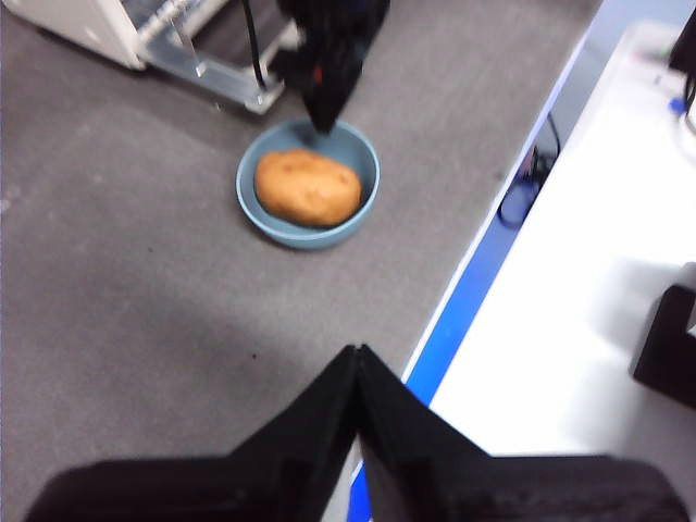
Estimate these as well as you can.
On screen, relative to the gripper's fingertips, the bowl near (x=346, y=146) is higher.
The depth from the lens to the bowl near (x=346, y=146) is 43.8 centimetres.
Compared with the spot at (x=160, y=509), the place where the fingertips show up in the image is higher.
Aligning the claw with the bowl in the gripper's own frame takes 1.0 centimetres left and 1.4 centimetres up.
